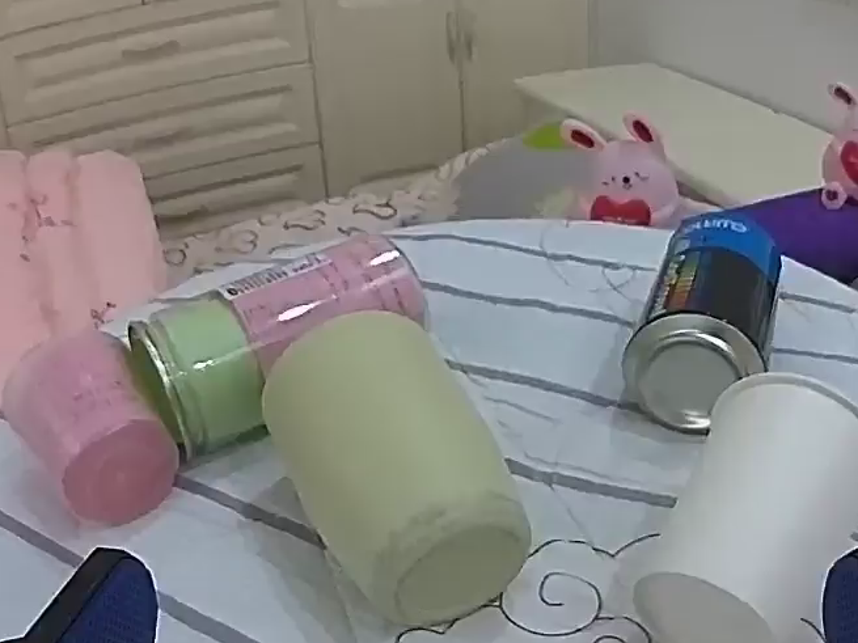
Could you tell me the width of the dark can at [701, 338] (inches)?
approx. 2.2 in

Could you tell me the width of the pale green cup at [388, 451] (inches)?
approx. 2.7 in

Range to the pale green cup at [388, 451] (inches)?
approx. 10.4 in

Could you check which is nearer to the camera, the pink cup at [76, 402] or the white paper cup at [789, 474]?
the white paper cup

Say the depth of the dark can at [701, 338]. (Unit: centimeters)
approx. 32.9 cm

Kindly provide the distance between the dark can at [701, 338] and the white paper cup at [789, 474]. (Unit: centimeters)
approx. 9.6 cm

